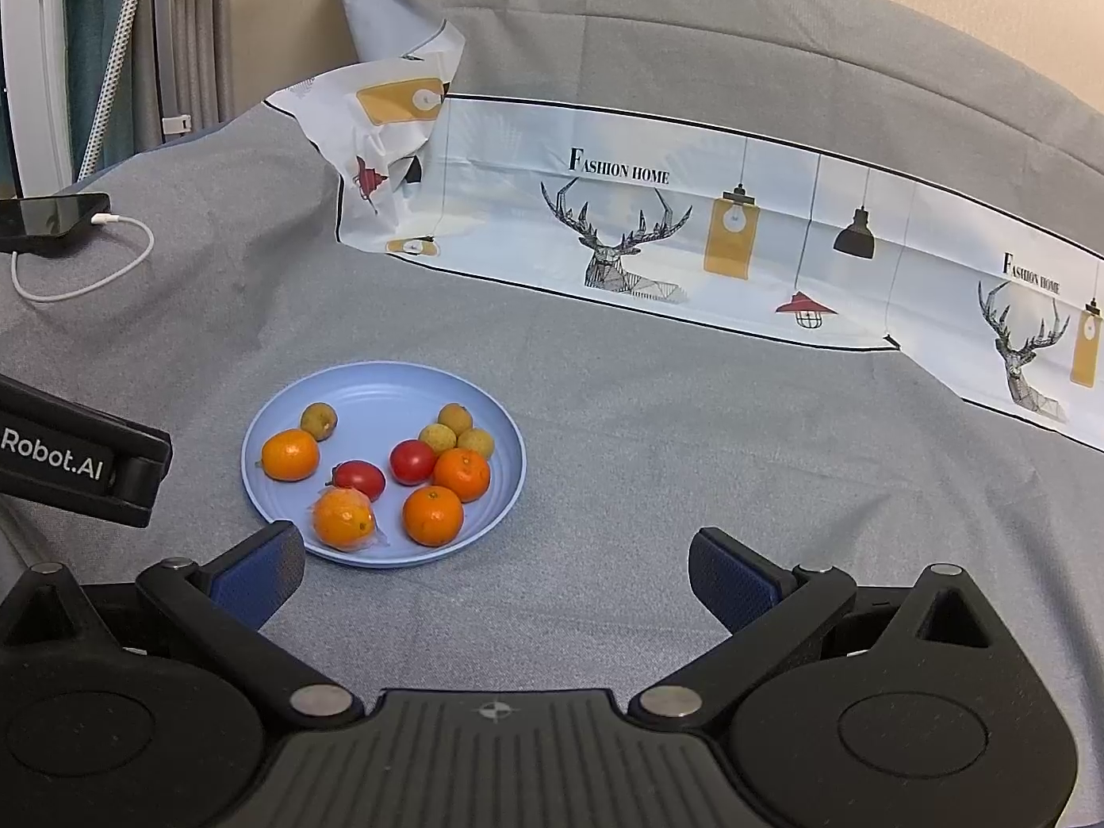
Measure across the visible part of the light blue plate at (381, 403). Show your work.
Actual size ≈ 19.1 cm
Edge pixels: (241, 464), (526, 464)
Apparent size = 526 - 241 = 285 px
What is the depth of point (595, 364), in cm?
53.9
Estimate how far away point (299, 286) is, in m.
0.563
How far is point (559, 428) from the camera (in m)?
0.465
